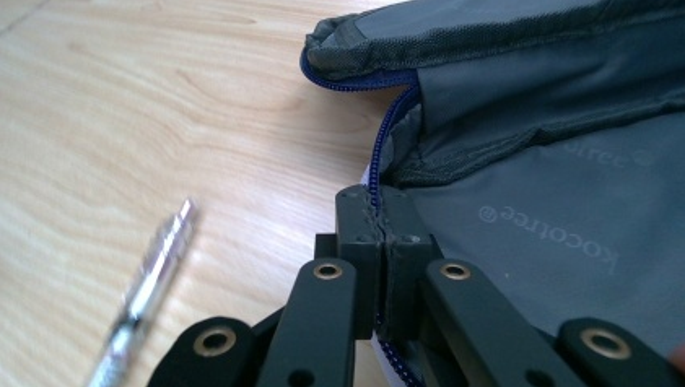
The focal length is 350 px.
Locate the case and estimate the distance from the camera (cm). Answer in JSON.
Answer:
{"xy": [550, 160], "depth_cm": 15.3}

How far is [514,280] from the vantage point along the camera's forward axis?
0.113m

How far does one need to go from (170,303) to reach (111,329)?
2.6 cm

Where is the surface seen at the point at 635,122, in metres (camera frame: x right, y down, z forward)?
(0.129, -0.031, 0.156)

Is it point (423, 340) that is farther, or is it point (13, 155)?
point (13, 155)

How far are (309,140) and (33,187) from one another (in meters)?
0.161

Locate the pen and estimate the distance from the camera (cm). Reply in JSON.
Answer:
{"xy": [147, 283], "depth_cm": 15.4}

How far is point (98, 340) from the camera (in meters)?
0.144

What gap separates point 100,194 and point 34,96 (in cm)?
12.3

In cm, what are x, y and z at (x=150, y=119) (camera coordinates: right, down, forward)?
(-11.5, -4.4, 21.0)

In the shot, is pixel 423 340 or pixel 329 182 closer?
pixel 423 340

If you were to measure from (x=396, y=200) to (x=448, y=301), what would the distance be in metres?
0.039

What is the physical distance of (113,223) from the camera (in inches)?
6.86

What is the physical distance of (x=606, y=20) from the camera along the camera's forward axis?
0.131 meters

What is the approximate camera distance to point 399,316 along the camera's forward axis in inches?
3.15

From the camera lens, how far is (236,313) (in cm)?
14.0

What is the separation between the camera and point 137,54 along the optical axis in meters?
0.249

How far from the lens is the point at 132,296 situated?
15.2 centimetres

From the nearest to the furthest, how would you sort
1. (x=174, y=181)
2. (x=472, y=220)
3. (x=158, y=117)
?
1. (x=472, y=220)
2. (x=174, y=181)
3. (x=158, y=117)
